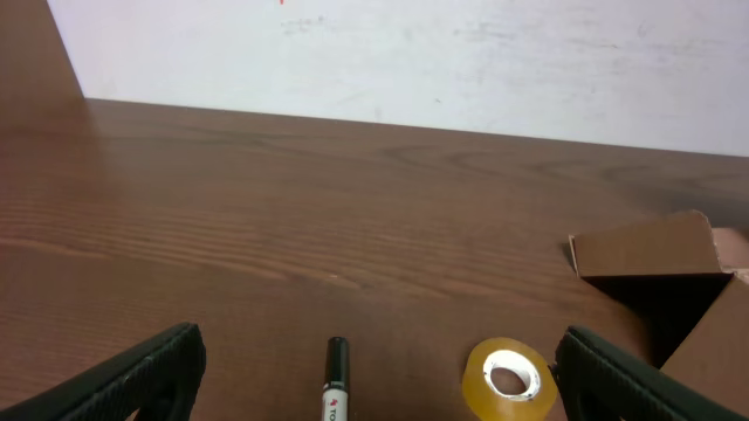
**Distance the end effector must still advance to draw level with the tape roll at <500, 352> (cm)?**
Approx. 11 centimetres.

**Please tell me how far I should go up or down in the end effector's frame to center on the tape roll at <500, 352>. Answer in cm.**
The up/down move of the end effector in its own frame that lines it up with the tape roll at <500, 352> is 12 centimetres down.

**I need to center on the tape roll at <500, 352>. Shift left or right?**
The answer is right.

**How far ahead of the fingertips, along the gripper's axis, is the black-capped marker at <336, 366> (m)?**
0.10 metres forward.

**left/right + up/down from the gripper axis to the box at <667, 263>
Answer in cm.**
The alignment correction needed for the box at <667, 263> in gripper coordinates is 20 centimetres right and 7 centimetres down.

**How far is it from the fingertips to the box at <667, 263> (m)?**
roughly 0.25 metres

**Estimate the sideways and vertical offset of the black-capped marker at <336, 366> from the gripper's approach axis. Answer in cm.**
The sideways and vertical offset from the gripper's axis to the black-capped marker at <336, 366> is 3 centimetres left and 12 centimetres down.

